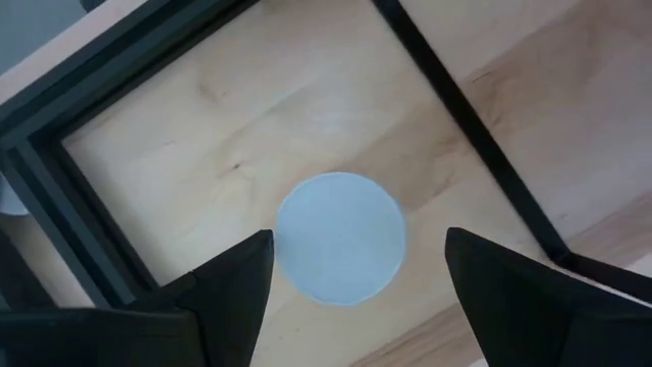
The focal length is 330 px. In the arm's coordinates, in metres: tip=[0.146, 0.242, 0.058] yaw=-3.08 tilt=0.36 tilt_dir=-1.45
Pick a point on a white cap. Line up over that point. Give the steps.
White cap: at (341, 252)
Where the gripper would land: (359, 244)
Gap right in the image ≈ -0.006 m
Gap up in the image ≈ -0.003 m
Image right, in the arm's axes = (cos(yaw), sin(yaw)) = (cos(-3.08), sin(-3.08)) = (-0.998, -0.062)
Image up, in the arm's axes = (-sin(yaw), cos(yaw)) = (0.062, -0.998)
Move = gap right · image right + gap up · image up = -0.006 · (-0.998, -0.062) + (-0.003) · (0.062, -0.998) = (0.006, 0.003) m
New position = tip + move = (0.146, 0.242) + (0.006, 0.003) = (0.152, 0.245) m
Length of the move = √(0.006² + 0.003²) = 0.007 m
Already lined up (within 0.02 m)? 0.007 < 0.02, so yes
